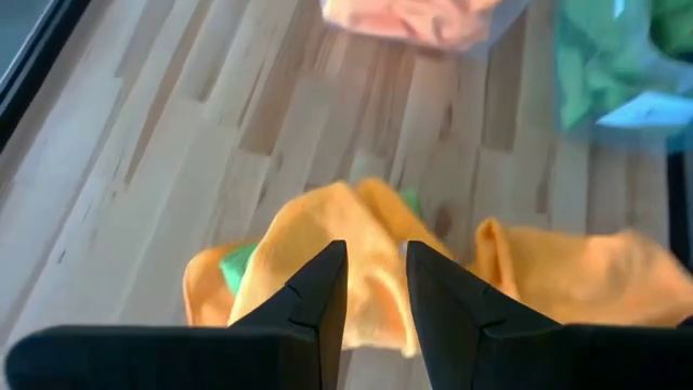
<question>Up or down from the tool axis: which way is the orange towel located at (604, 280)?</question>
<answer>Down</answer>
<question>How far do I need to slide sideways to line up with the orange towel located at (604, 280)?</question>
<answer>Right by 239 millimeters</answer>
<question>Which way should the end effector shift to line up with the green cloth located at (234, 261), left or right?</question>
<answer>Left</answer>
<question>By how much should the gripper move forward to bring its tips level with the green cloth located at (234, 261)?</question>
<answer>189 millimeters</answer>
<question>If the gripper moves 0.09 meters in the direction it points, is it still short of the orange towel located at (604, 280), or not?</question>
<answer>Yes</answer>
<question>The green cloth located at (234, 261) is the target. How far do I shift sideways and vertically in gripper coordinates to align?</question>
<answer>Left by 117 millimeters, down by 111 millimeters</answer>
